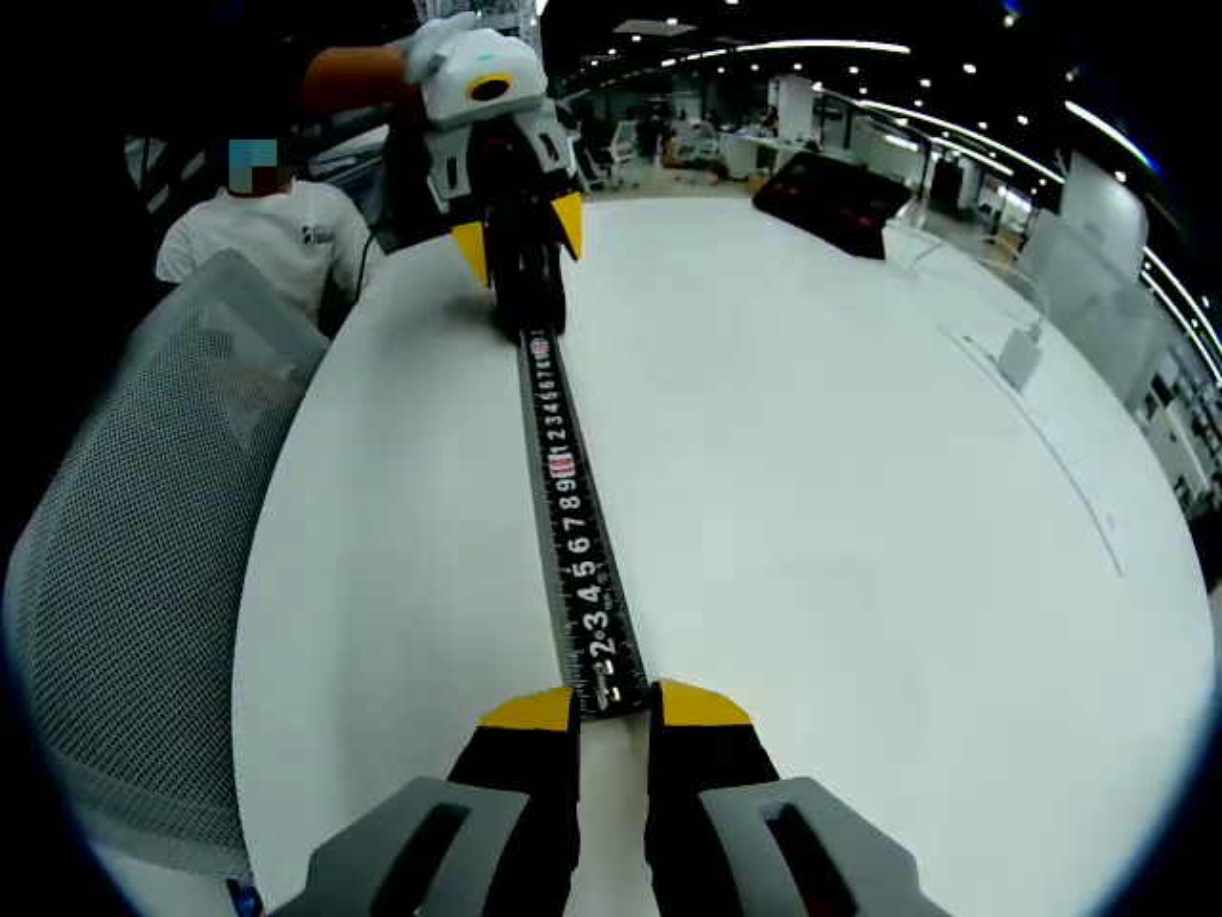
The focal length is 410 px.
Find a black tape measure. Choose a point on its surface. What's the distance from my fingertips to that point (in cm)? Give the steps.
Where the fingertips would meet: pixel (626, 671), depth ≈ 12.5 cm
Black tape measure: pixel (608, 679), depth ≈ 11.7 cm
Ahead = object depth - fingertip depth = 11.7 - 12.5 = -0.8 cm
Right of the fingertips ≈ -0.6 cm
Down from the fingertips ≈ -0.1 cm
Straight-line distance = √(ahead² + right² + down²) = √((-0.8)² + (-0.6)² + (-0.1)²) = 1.0 cm
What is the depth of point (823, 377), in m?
0.212
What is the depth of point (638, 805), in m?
0.101
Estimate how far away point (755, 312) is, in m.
0.257
